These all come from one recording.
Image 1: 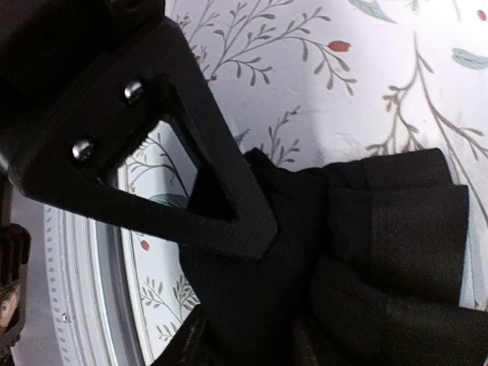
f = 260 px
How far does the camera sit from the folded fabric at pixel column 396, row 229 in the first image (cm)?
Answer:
7.1 cm
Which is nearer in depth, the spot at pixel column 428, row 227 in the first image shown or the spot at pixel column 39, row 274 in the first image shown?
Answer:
The spot at pixel column 428, row 227 in the first image shown
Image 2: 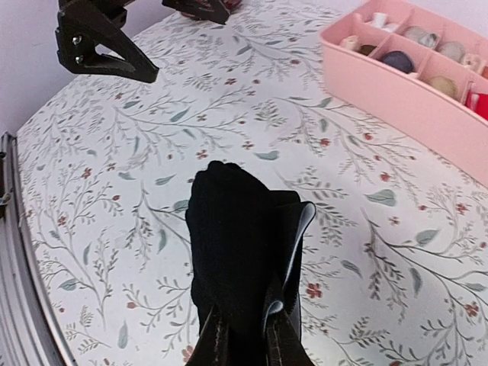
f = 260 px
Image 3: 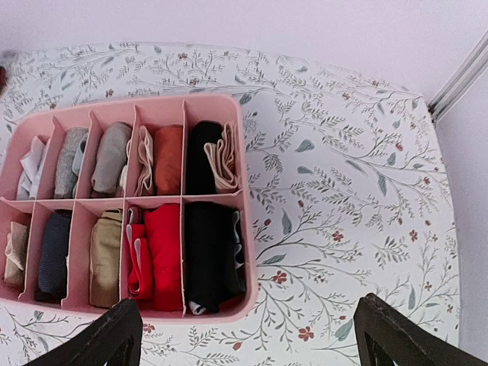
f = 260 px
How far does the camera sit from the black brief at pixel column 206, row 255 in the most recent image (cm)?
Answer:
22.9 cm
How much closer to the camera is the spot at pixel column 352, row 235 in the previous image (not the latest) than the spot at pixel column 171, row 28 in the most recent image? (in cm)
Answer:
18.8 cm
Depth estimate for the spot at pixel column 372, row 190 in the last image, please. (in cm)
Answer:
34.1 cm
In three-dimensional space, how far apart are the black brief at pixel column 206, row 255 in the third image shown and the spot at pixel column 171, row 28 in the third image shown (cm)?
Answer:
40.6 cm
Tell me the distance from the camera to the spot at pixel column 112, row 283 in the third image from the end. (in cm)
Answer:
17.6 cm
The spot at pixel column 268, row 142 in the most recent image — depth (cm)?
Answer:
35.9 cm
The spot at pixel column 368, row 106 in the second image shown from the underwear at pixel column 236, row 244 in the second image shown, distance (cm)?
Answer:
26.5 cm
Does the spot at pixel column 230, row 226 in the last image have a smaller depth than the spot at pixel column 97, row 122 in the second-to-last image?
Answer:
Yes
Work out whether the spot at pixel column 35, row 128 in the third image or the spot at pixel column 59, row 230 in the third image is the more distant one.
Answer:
The spot at pixel column 35, row 128 in the third image
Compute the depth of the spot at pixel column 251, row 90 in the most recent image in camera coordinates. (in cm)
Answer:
39.9 cm
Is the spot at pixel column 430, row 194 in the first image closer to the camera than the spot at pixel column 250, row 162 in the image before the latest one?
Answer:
Yes
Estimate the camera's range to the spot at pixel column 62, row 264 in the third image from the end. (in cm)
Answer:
20.0 cm
